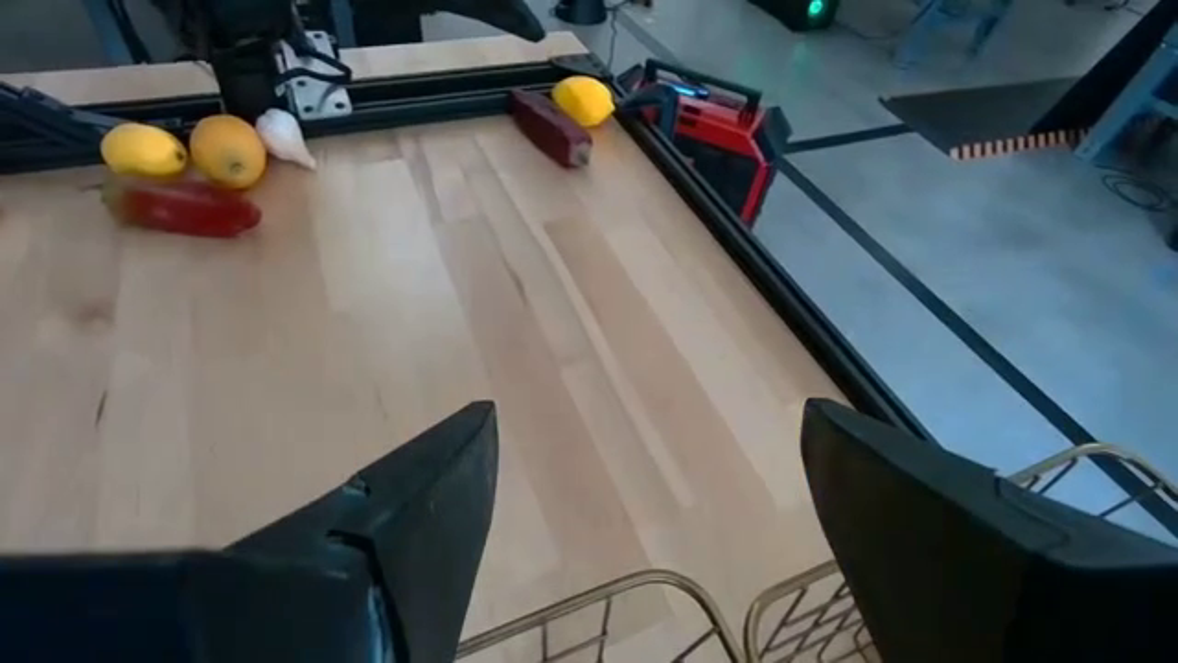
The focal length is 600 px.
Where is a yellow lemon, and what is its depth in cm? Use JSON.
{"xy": [582, 98], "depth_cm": 63.0}
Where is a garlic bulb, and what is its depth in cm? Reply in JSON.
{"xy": [280, 131], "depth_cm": 54.8}
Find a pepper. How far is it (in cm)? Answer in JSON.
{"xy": [194, 209], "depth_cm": 47.6}
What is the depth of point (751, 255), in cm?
51.8
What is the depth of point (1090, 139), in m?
2.49
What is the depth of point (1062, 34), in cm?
342.1
